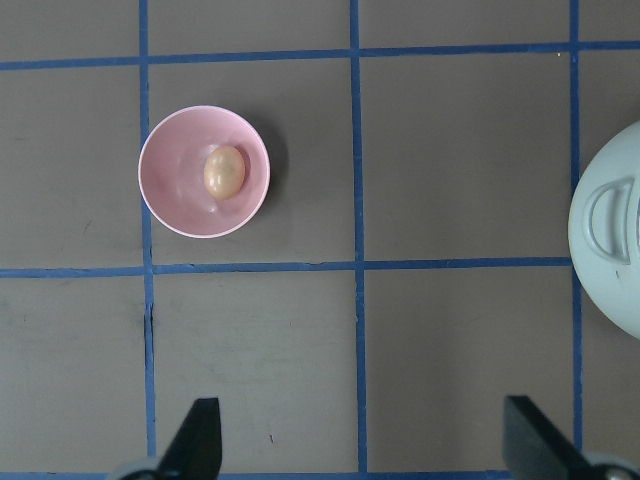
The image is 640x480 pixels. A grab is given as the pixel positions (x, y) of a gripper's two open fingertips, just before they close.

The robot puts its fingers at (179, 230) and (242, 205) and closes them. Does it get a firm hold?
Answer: No

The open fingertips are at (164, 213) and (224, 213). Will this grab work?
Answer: No

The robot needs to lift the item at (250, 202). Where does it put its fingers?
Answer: [[181, 240], [207, 185]]

